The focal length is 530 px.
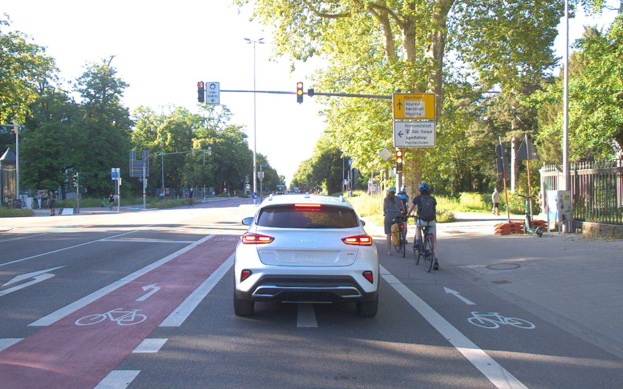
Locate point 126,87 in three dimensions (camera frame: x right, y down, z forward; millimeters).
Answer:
(-21829, -12032, 62969)

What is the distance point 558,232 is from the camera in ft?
52.2

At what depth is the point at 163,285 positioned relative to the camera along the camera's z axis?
8745 mm

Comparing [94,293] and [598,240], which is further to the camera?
[598,240]

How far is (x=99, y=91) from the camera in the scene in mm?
62475

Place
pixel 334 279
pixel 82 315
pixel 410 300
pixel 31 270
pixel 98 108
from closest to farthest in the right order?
pixel 334 279 → pixel 82 315 → pixel 410 300 → pixel 31 270 → pixel 98 108

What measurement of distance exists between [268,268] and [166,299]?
2.31m

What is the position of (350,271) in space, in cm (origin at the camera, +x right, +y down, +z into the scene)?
(44, 84, 611)

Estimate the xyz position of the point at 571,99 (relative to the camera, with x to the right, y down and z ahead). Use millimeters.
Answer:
(9786, -3398, 19932)

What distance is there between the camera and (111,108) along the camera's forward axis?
62898 millimetres

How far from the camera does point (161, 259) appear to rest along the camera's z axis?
39.5 ft

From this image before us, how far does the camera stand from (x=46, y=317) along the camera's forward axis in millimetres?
6477

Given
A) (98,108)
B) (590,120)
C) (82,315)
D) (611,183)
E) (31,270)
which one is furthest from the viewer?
(98,108)

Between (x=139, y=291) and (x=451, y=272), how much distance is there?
593cm

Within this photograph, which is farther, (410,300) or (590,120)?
(590,120)

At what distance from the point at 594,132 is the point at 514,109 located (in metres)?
62.2

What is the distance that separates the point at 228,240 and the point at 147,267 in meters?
6.12

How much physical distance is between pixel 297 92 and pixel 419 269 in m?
12.9

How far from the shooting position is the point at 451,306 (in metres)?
7.42

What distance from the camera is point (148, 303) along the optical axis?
7397 mm

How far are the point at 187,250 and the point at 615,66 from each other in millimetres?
13933

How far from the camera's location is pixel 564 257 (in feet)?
36.8

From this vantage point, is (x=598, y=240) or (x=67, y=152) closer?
(x=598, y=240)
